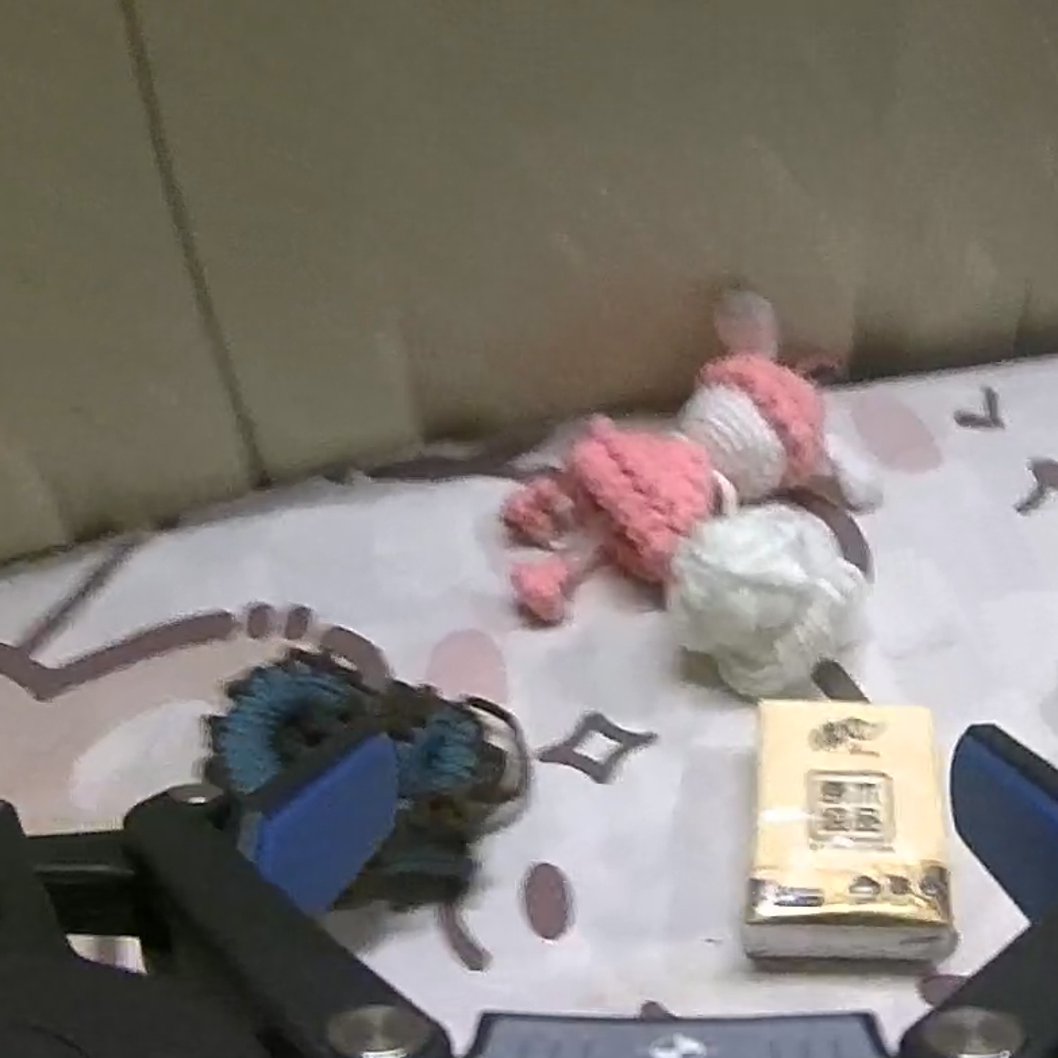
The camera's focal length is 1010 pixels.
Question: Which way should the white yarn ball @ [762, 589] be pushed to move it toward the middle of the photo, right or left? Return JSON.
Answer: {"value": "left"}

Question: Nudging the white yarn ball so it sits further from the image's vertical centre line means moving it which way, left or right? Return JSON.
Answer: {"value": "right"}

